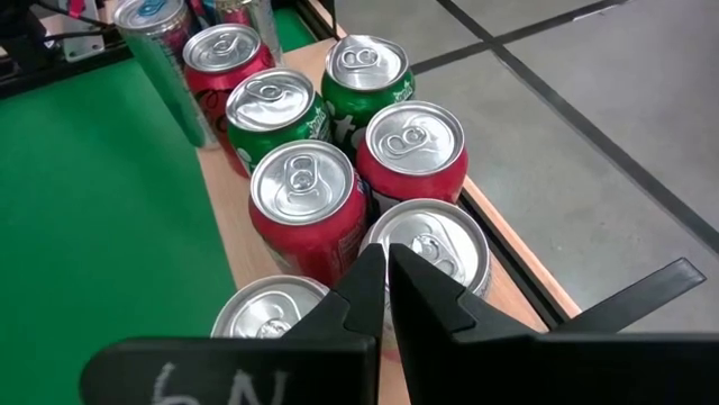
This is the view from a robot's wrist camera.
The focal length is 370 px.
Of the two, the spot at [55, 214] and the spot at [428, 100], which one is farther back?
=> The spot at [428, 100] sits farther back.
